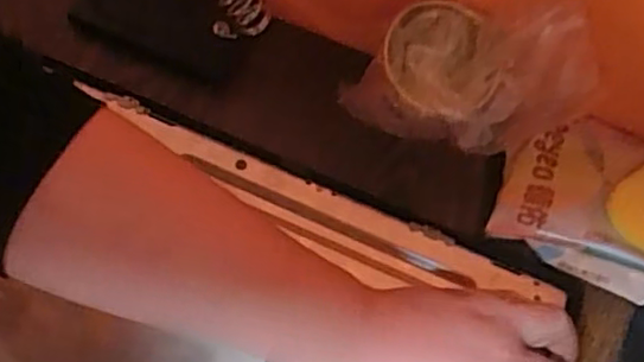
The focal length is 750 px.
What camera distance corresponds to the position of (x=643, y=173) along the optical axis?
458 mm

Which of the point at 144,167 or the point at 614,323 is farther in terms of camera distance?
the point at 614,323

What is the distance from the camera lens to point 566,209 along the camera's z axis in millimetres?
446

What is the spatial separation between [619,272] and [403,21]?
0.196 meters

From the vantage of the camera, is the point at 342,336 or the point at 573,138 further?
the point at 573,138

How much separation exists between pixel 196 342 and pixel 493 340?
6.34 inches

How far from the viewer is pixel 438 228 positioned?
17.97 inches

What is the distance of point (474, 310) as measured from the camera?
373 millimetres

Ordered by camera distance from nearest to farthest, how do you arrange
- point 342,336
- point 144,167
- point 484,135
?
1. point 144,167
2. point 342,336
3. point 484,135

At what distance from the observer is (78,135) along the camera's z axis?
0.919ft

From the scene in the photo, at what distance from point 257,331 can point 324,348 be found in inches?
1.34

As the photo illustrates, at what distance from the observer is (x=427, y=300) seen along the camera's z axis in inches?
14.59

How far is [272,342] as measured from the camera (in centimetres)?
34.4

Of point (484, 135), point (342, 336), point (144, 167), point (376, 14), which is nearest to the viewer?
point (144, 167)

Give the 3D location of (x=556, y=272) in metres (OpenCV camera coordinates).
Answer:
(0.139, 0.055, 0.461)

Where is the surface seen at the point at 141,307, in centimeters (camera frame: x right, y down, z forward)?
(-8.0, 5.6, 32.1)

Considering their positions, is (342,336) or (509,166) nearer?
(342,336)

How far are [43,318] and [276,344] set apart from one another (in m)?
0.152

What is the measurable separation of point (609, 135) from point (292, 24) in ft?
0.706

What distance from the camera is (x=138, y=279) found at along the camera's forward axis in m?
0.312

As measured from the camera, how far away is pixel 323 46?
520mm

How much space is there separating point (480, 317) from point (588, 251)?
0.344 ft

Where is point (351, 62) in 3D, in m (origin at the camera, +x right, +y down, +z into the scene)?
(0.019, -0.080, 0.514)
